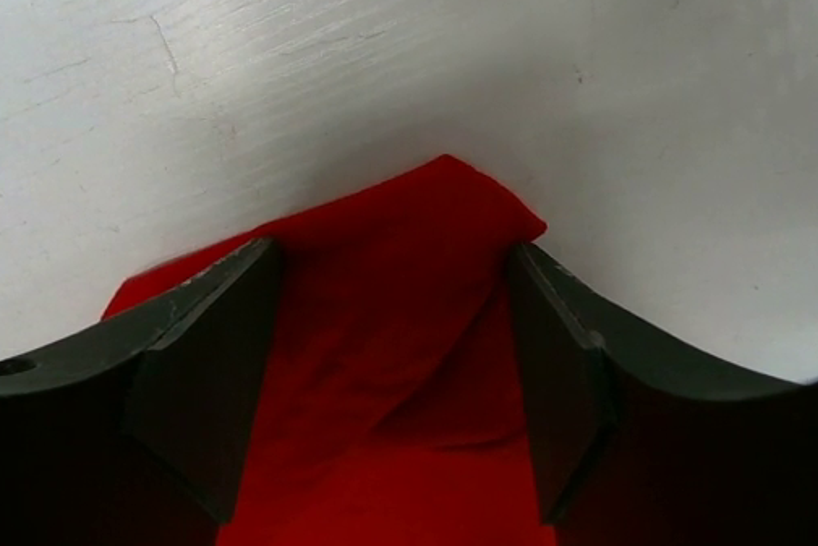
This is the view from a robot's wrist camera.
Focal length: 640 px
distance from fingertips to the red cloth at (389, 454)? 2.4 in
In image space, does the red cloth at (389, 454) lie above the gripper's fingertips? no
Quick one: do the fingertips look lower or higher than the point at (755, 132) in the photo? lower
